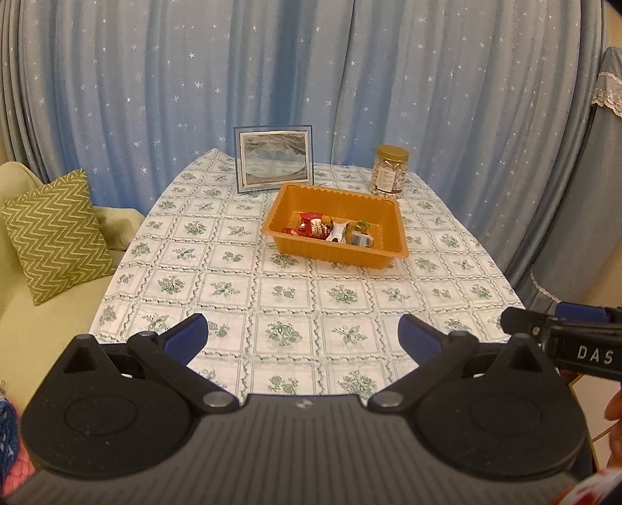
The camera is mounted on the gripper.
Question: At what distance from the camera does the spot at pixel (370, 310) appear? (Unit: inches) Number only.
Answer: 18.5

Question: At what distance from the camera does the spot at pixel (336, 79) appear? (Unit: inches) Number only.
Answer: 32.4

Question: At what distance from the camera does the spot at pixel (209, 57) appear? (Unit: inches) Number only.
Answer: 30.4

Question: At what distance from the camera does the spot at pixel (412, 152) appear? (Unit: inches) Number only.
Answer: 38.9

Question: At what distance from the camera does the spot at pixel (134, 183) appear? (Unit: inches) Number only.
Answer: 40.0

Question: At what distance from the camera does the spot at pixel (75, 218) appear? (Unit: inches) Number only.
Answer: 30.5

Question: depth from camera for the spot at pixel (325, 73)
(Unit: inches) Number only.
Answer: 31.5

